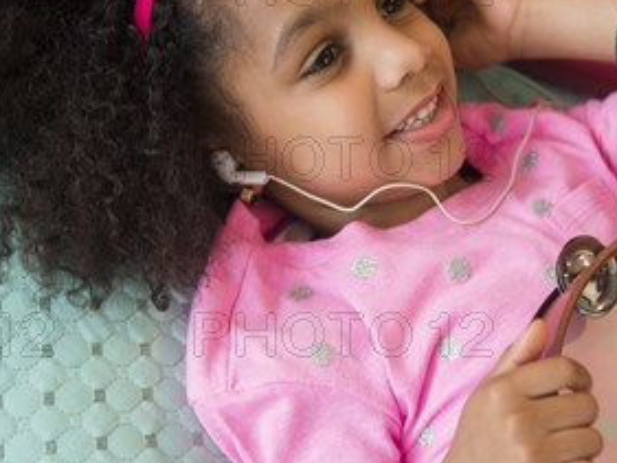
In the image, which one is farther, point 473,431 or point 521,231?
point 521,231

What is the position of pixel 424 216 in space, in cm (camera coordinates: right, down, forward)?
(11, -1, 101)

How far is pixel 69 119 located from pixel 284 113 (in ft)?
0.62

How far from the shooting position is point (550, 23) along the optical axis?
43.2 inches

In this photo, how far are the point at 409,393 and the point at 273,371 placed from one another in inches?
4.6

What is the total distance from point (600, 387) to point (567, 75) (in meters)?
0.57

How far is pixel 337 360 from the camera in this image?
93cm

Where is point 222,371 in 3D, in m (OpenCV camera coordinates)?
(-0.07, 0.12, 0.94)

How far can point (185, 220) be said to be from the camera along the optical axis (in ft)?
3.20

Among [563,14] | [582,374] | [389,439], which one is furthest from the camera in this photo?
[563,14]

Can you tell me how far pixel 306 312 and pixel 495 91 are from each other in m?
0.39

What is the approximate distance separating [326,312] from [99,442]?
0.22 metres

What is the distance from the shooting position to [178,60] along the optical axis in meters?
0.99

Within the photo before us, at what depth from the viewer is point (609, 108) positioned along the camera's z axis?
1054mm

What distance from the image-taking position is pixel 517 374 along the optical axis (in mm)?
733

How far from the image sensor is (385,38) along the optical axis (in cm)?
92

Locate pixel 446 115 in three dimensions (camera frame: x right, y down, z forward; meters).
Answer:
(0.12, -0.10, 0.95)

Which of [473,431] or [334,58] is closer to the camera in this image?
[473,431]

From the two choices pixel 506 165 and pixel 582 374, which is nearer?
pixel 582 374

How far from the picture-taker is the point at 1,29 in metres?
0.99

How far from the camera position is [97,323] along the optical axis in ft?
3.24

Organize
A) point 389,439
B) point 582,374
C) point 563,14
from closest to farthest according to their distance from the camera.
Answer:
point 582,374
point 389,439
point 563,14

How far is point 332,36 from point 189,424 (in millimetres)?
351
